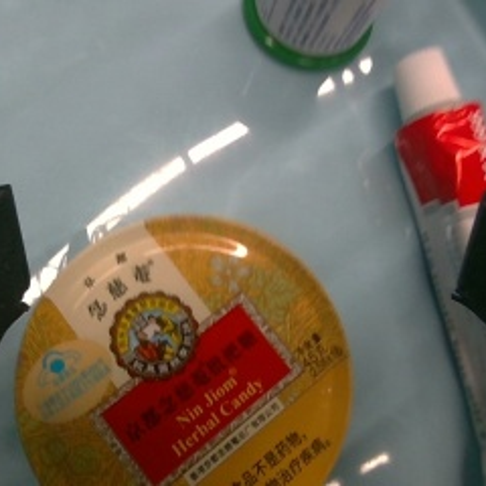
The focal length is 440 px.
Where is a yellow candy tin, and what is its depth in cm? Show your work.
Position in the image: (183, 355)
Edge pixels: (23, 349), (347, 352)
Span in pixels = sqrt((347 - 23)^2 + (352 - 349)^2) = 324 px
Actual span ≈ 6.8 cm
Depth = focal length * actual span / span in pixels = 440 * 6.8 / 324 = 9.2 cm
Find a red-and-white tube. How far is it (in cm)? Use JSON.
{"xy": [456, 191], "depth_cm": 10.7}
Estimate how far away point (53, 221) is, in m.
0.117
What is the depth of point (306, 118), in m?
0.126
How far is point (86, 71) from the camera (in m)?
0.123
